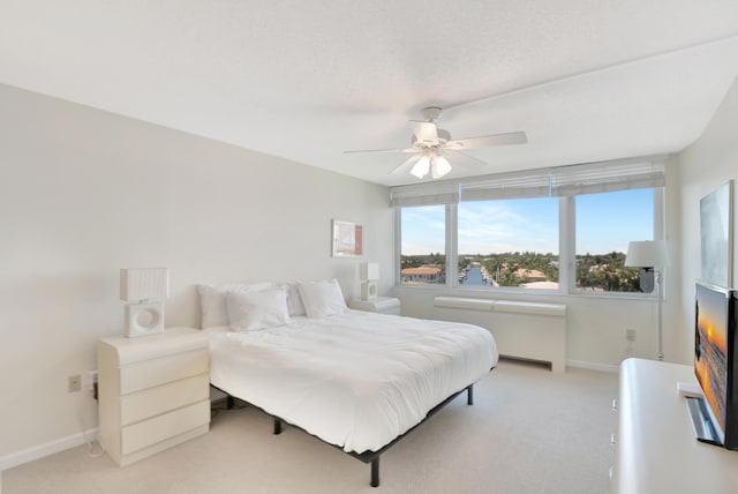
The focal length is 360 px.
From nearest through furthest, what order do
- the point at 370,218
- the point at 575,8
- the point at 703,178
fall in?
the point at 575,8
the point at 703,178
the point at 370,218

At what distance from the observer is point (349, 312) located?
164 inches

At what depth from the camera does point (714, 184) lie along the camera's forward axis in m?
2.62

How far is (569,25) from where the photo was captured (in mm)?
1646

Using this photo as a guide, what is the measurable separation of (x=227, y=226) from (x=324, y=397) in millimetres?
2189

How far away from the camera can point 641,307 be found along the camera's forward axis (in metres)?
4.00

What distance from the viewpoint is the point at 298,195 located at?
4.30 meters

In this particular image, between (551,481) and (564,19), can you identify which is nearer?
(564,19)

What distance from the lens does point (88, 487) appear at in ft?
6.82

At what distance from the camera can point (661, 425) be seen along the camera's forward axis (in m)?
1.38

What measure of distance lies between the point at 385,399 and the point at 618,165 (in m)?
3.96

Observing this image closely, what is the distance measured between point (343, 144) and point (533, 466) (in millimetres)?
3044

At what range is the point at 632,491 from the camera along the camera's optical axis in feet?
3.32

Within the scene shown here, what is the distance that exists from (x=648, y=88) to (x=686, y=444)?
2084mm

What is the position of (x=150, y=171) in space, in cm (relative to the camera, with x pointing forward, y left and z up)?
(299, 183, 63)

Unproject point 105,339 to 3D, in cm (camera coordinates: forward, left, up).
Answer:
(251, 186, -65)

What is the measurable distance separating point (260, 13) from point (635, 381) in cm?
257

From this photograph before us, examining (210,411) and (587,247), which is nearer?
(210,411)

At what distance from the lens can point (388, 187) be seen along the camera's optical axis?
19.3 feet

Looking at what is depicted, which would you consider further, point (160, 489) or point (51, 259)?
point (51, 259)

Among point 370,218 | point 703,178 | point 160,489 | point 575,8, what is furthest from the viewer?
point 370,218

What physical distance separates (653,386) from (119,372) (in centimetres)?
306

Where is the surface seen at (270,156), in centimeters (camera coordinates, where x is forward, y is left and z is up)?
(396, 110, 101)
